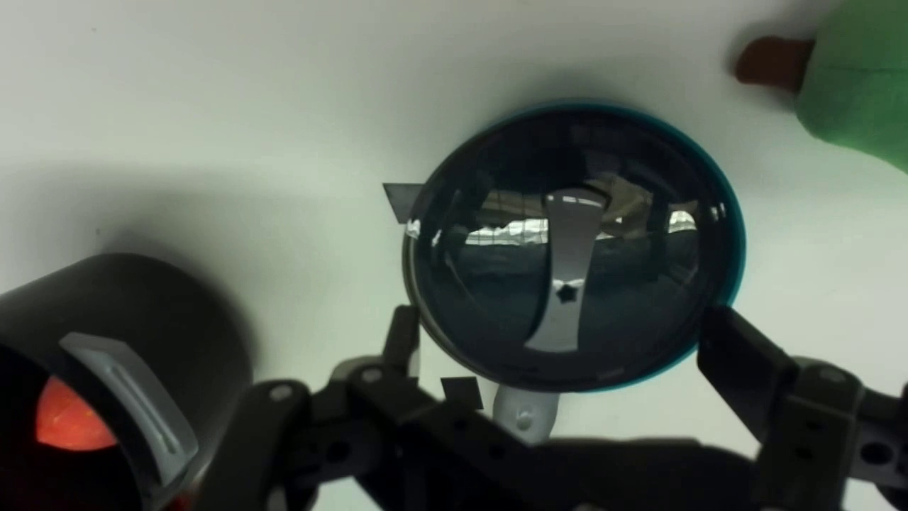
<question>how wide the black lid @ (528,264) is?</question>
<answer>Measured across, the black lid @ (528,264) comes to 4.5 inches.</answer>
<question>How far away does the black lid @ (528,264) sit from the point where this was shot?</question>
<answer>The camera sees the black lid @ (528,264) at a depth of 7.1 inches.</answer>
